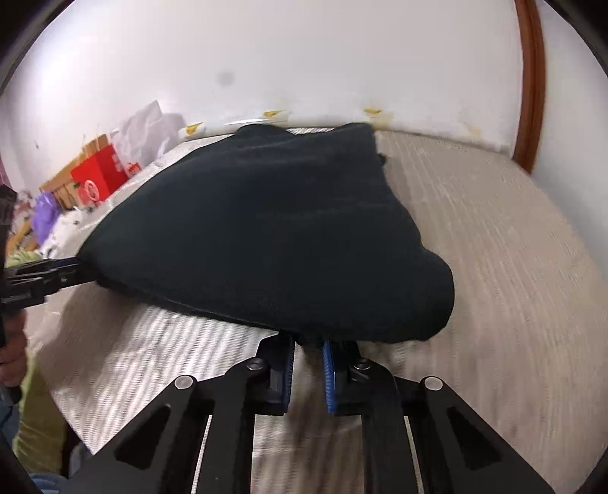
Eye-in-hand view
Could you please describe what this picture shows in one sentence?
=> A gripper in the foreground and another at the left edge hold a piece of black fabric above a pale striped surface, with a red item and a whitish bag in the background.
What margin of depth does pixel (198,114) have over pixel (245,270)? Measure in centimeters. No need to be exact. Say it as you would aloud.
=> Forty-three centimetres.
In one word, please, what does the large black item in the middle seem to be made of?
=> Fabric
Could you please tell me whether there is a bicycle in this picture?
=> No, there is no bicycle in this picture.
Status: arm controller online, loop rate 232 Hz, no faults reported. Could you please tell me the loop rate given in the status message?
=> The loop rate is 232 Hz.
